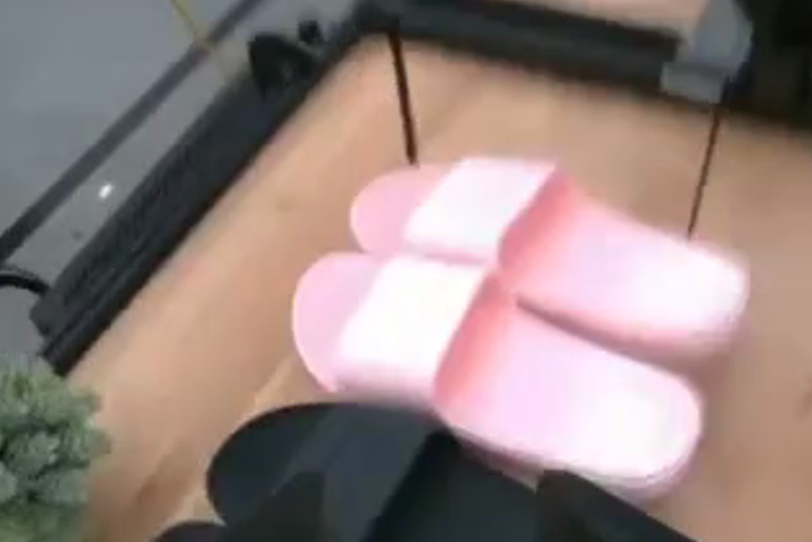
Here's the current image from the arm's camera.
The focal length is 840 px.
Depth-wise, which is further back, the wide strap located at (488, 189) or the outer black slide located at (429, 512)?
the wide strap

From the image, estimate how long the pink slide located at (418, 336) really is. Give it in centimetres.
~24.2cm

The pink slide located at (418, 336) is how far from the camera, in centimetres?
~44.0cm

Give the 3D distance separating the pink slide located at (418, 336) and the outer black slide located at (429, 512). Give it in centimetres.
~9.2cm

